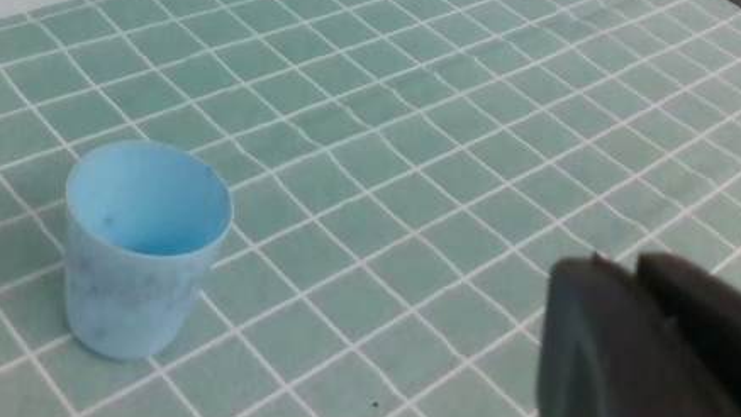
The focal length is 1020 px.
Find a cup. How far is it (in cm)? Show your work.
Pixel: (150, 209)
Endpoints: (149, 143), (149, 355)
Size in the image = 355 − 143 = 212 px
Physical size ≈ 10.2 cm
Depth = focal length × physical size ÷ size in the image = 1020 × 10.2 ÷ 212 = 49.1 cm
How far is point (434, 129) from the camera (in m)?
0.684
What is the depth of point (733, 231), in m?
0.644
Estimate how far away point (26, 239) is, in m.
0.560
